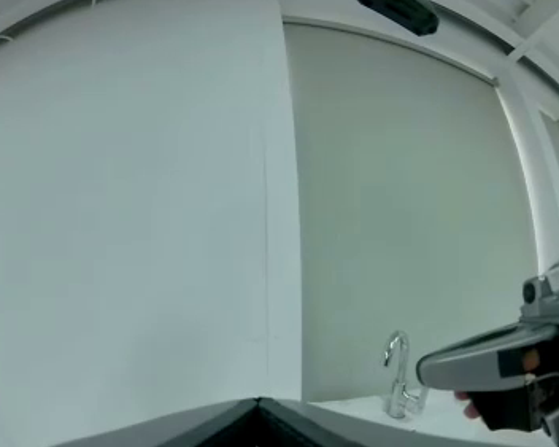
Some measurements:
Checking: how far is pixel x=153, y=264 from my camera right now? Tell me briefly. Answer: Maybe 23.6 inches.
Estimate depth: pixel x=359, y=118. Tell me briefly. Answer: Roughly 42.1 inches.
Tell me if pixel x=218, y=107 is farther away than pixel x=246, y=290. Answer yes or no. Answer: yes
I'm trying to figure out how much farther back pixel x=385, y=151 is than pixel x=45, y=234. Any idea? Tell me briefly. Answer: By about 18.3 inches.
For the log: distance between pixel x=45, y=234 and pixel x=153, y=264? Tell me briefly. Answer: Estimated: 16.3 inches.
